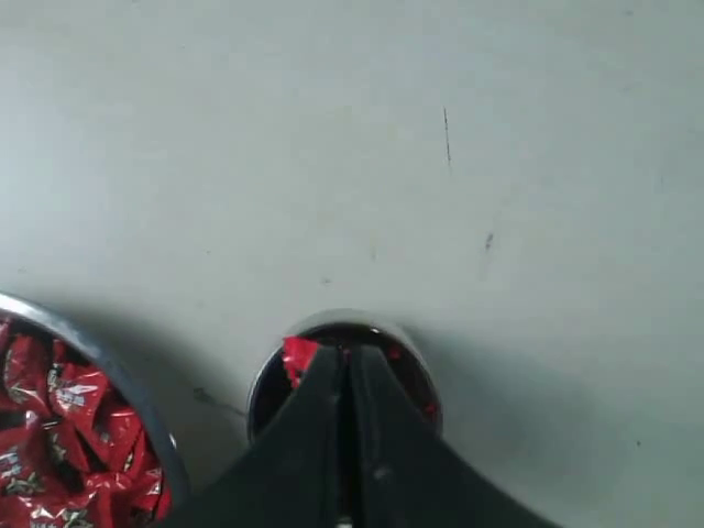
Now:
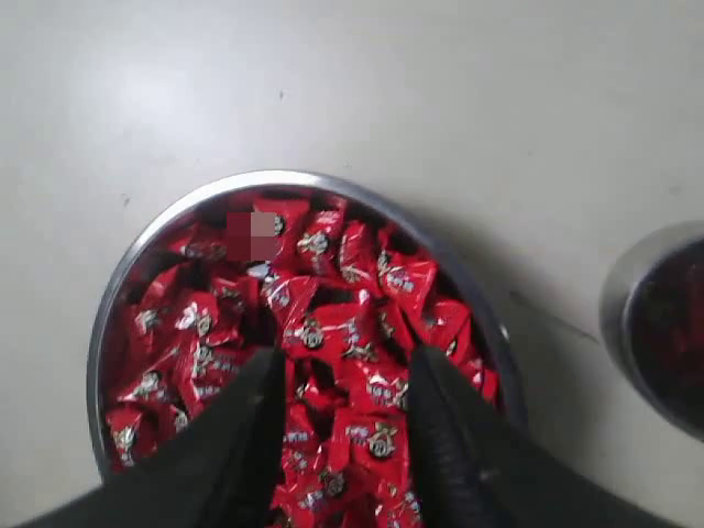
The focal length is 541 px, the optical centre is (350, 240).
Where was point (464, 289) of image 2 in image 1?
[132, 398]
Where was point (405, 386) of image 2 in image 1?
[73, 515]
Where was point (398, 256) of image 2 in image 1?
[70, 368]
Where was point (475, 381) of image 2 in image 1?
[151, 493]
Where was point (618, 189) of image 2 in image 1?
[283, 284]
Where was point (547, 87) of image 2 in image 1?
[217, 193]
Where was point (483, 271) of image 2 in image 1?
[168, 372]
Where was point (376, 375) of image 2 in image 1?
[41, 509]
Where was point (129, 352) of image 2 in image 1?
out of view
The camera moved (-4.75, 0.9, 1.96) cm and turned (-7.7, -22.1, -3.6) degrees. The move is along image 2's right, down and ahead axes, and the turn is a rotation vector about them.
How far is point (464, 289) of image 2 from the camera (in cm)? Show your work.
Same point in image 1: (132, 398)
Lens distortion: small
With the camera's turn undone = (132, 398) rotated by (7.7, 22.1, 3.6) degrees = (348, 306)
Shift in x = 348 − 464 = -116 px
Pixels from centre = 348 − 350 = -2 px
Depth = (focal length × move right − pixels from centre × move ahead) ÷ shift = (541 × (-4.75) − (-2) × 1.96) ÷ (-116) = (-2569.75 − (-3.92)) ÷ (-116) = -2565.83 ÷ (-116) = 22.1 cm
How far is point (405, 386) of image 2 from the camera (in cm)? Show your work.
Same point in image 1: (73, 515)
Lens distortion: small
With the camera's turn undone = (73, 515) rotated by (7.7, 22.1, 3.6) degrees = (298, 396)
Shift in x = 298 − 405 = -107 px
Pixels from centre = 298 − 350 = -52 px
Depth = (focal length × move right − pixels from centre × move ahead) ÷ shift = (541 × (-4.75) − (-52) × 1.96) ÷ (-107) = (-2569.75 − (-101.92)) ÷ (-107) = -2467.83 ÷ (-107) = 23.1 cm
